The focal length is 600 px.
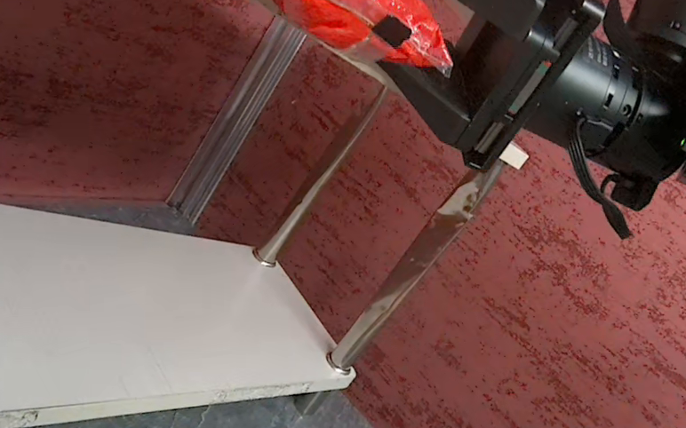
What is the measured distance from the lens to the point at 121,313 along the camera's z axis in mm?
507

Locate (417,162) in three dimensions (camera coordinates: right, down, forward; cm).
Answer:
(9.6, -5.7, 75.2)

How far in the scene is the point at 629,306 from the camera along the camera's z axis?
632mm

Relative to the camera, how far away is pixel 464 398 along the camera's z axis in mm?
721

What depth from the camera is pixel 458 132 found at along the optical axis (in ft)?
1.003

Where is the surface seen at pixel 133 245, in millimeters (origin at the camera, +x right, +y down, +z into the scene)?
(-191, 31, 593)

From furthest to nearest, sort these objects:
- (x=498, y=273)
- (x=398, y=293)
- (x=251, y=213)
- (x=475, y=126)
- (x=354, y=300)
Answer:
(x=251, y=213), (x=354, y=300), (x=498, y=273), (x=398, y=293), (x=475, y=126)

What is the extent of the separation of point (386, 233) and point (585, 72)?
0.494m

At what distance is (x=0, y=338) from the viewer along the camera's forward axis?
41.7 centimetres

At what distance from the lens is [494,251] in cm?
70.5

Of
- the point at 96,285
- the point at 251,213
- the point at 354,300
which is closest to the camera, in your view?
the point at 96,285

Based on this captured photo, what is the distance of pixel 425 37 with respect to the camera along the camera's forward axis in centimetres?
28.7

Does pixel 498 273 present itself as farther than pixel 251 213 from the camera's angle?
No

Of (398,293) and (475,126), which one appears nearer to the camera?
(475,126)

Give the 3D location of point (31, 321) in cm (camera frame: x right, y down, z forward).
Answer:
(-21.3, 7.2, 44.7)

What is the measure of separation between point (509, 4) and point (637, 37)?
0.102 metres

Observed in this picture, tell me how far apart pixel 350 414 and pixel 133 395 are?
1.048 feet

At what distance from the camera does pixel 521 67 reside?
279 millimetres

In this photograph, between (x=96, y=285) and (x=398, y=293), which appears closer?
(x=96, y=285)

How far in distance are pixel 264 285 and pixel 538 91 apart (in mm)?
454

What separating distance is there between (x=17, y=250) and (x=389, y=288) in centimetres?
31.9

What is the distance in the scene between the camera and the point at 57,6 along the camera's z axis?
0.594m

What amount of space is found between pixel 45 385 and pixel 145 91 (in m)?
0.401
